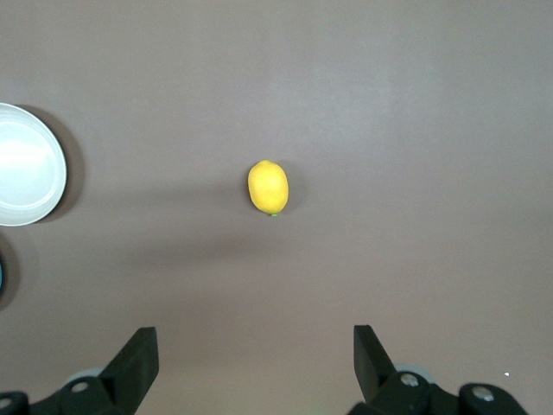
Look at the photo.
* **gripper tip distance to the lemon:** 14in
